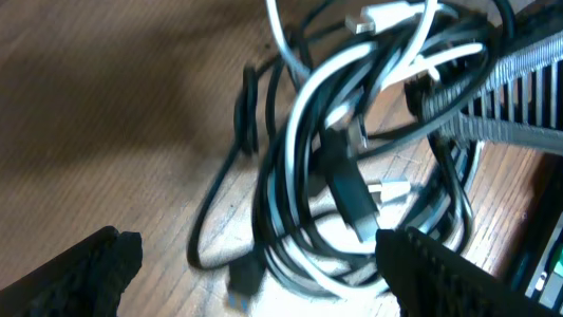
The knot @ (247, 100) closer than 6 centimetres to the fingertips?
No
